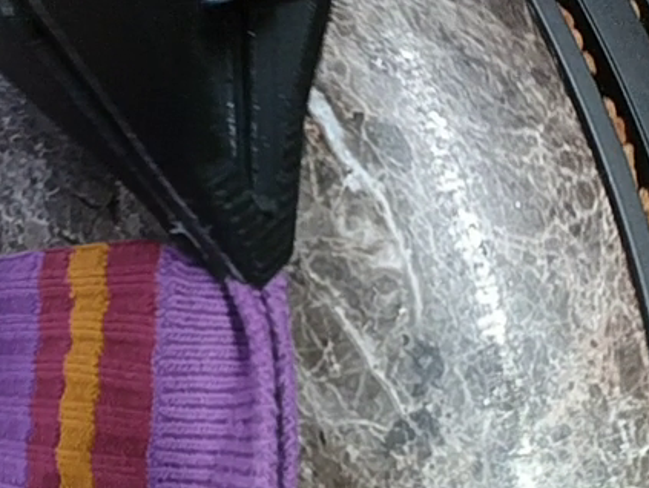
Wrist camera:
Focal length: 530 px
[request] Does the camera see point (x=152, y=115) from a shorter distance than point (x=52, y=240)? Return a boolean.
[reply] true
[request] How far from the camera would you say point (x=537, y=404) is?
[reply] The distance from the camera to point (x=537, y=404) is 11.9 cm.
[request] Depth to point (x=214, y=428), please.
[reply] Relative to the camera, point (x=214, y=428) sits at a depth of 11.1 cm.
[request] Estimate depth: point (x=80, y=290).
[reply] Point (x=80, y=290) sits 11.9 cm from the camera.
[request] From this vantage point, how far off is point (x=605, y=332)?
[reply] The distance between the lens and point (x=605, y=332) is 12.3 cm.
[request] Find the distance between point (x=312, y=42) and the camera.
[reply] In this image, the depth of point (x=312, y=42) is roughly 10.3 cm.
